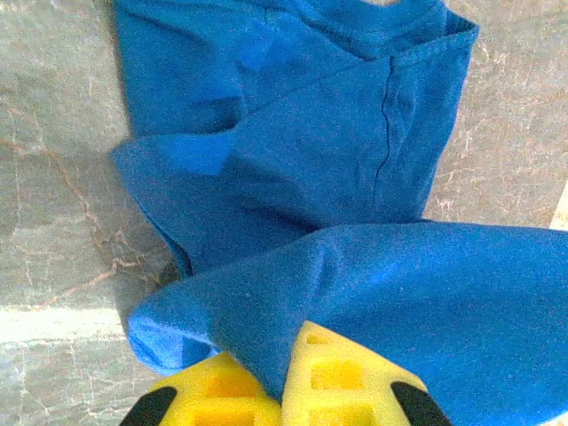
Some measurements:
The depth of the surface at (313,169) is 23.4 cm.
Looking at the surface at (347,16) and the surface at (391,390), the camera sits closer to the surface at (391,390).
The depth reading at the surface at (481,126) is 36.3 cm.
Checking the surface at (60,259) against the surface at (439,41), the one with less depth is the surface at (60,259).
